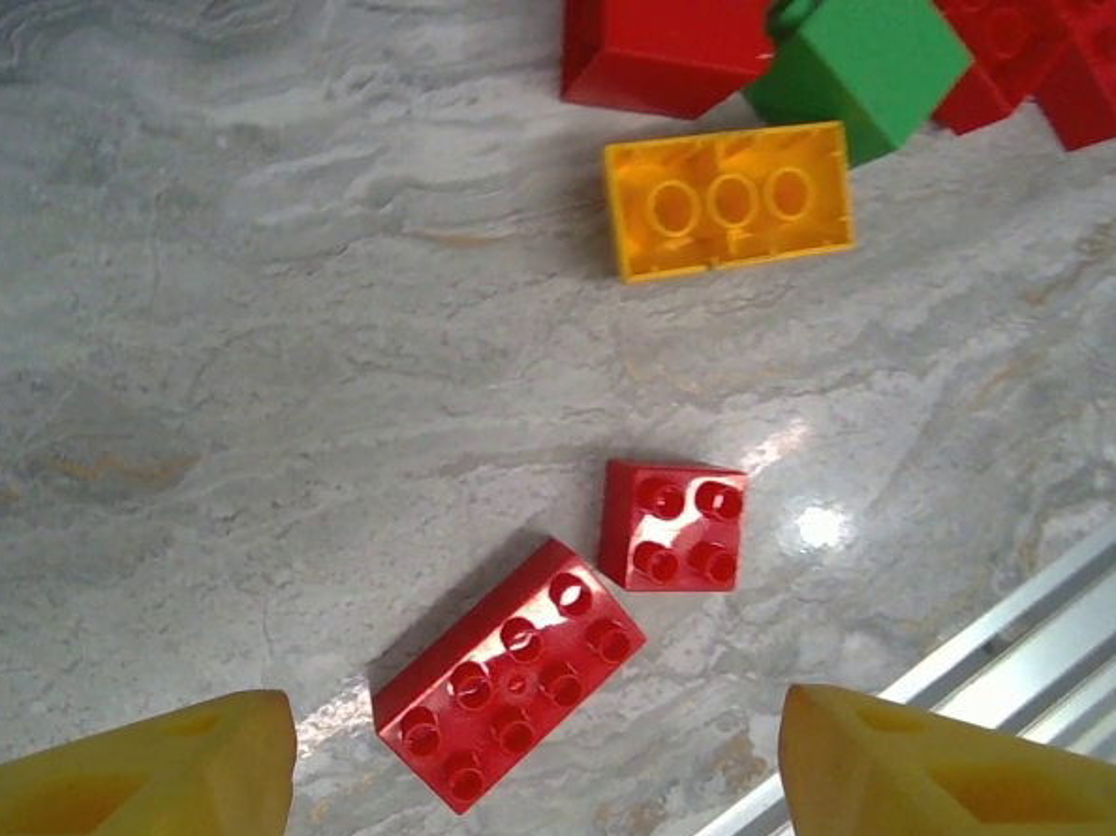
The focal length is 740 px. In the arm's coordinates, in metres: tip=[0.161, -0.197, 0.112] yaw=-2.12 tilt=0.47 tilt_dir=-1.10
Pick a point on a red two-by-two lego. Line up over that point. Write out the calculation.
Red two-by-two lego: pixel (673, 525)
Where the gripper would land: (434, 567)
Gap right in the picture ≈ 0.058 m
Gap up in the picture ≈ 0.012 m
Picture right, in the arm's axes = (cos(yaw), sin(yaw)) = (cos(-2.12), sin(-2.12)) = (-0.522, -0.853)
Picture up, in the arm's axes = (-sin(yaw), cos(yaw)) = (0.853, -0.522)
Move = gap right · picture right + gap up · picture up = 0.058 · (-0.522, -0.853) + 0.012 · (0.853, -0.522) = (-0.020, -0.056) m
New position = tip + move = (0.161, -0.197) + (-0.020, -0.056) = (0.141, -0.253) m
Distance to move = √((-0.020)² + (-0.056)²) = 0.059 m
Lined up to begin with (within 0.02 m)? 0.059 ≥ 0.02, so no
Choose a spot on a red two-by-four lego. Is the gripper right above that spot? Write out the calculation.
Red two-by-four lego: pixel (506, 673)
Where the gripper would land: (434, 567)
Gap right in the picture ≈ 0.015 m
Gap up in the picture ≈ -0.023 m
Picture right, in the arm's axes = (cos(yaw), sin(yaw)) = (cos(-2.12), sin(-2.12)) = (-0.522, -0.853)
Picture up, in the arm's axes = (-sin(yaw), cos(yaw)) = (0.853, -0.522)
Move = gap right · picture right + gap up · picture up = 0.015 · (-0.522, -0.853) + (-0.023) · (0.853, -0.522) = (-0.027, -0.001) m
New position = tip + move = (0.161, -0.197) + (-0.027, -0.001) = (0.134, -0.198) m
Distance to move = √((-0.027)² + (-0.001)²) = 0.027 m
Lined up (within 0.02 m)? 0.027 ≥ 0.02, so no
